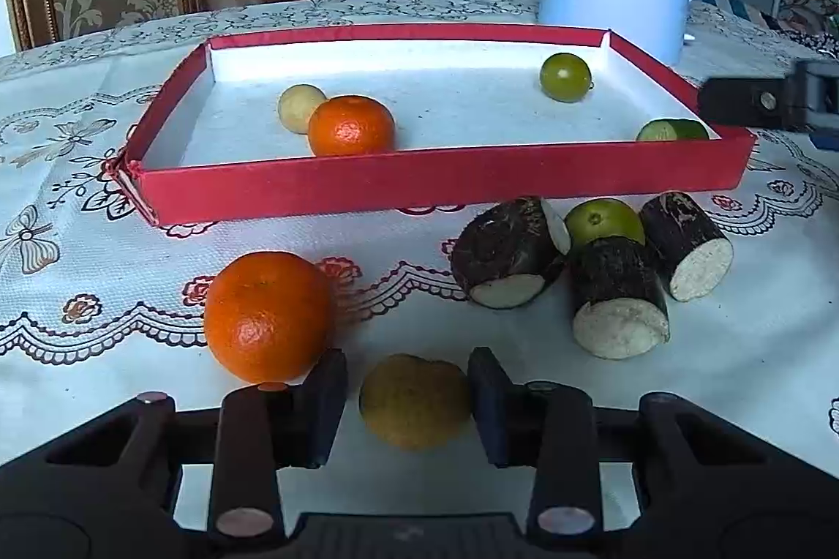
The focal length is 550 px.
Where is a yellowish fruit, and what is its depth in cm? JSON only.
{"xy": [414, 400], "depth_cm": 13.4}
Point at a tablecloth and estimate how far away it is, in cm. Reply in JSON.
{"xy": [10, 329], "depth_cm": 17.8}
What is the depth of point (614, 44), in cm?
40.0
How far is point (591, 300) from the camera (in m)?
0.17
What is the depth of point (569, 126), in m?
0.33
